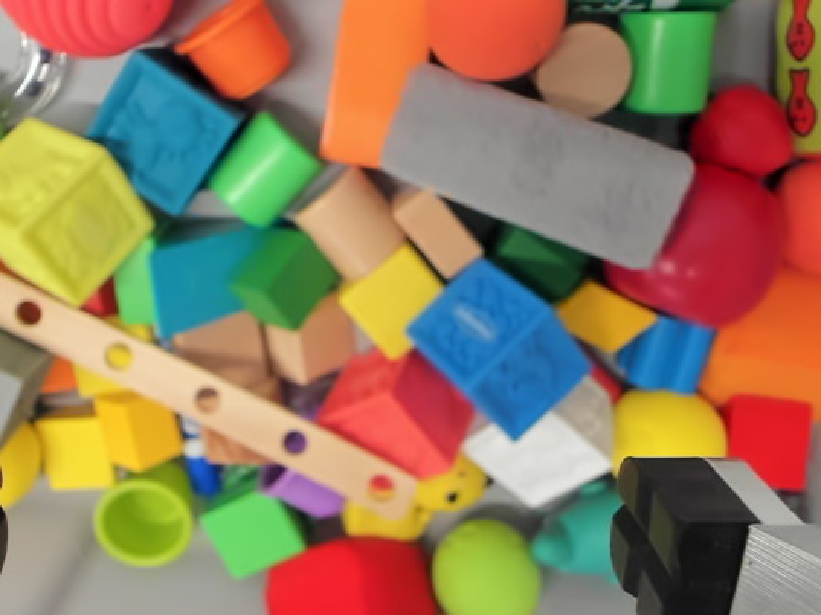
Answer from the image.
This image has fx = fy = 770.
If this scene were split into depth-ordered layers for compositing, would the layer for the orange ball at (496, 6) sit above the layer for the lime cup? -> Yes.
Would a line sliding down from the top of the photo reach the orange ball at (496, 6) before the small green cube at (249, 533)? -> Yes.
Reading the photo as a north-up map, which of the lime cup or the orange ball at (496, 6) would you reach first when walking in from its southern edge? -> The lime cup.
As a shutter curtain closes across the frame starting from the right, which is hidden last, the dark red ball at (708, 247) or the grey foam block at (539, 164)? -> The grey foam block.
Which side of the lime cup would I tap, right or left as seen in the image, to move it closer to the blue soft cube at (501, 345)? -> Left.
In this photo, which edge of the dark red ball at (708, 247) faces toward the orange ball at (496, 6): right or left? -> Left.
